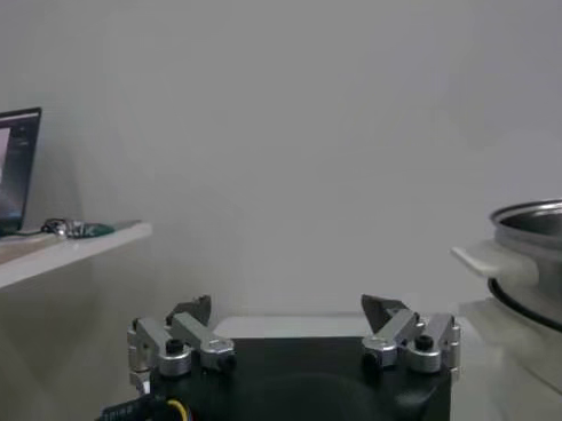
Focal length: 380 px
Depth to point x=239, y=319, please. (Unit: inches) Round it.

29 inches

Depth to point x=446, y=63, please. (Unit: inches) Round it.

25 inches

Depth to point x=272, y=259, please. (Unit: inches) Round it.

29 inches

